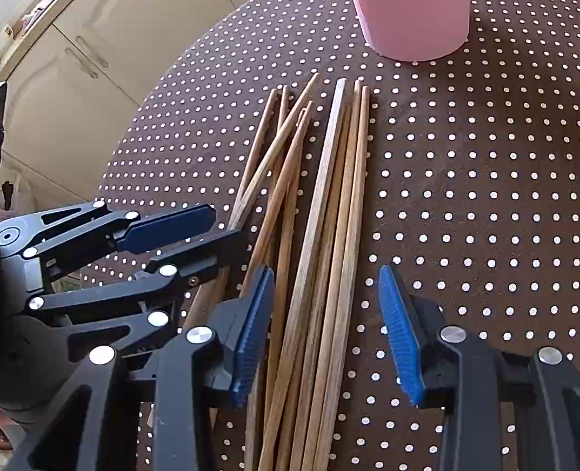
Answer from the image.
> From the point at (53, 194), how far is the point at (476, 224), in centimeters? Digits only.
126.7
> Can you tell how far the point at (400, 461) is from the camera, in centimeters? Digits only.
13.5
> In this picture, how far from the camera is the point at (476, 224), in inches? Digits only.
6.2
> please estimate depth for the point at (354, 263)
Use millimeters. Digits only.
172
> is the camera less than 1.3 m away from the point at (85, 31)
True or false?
true
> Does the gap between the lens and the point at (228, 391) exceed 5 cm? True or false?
true
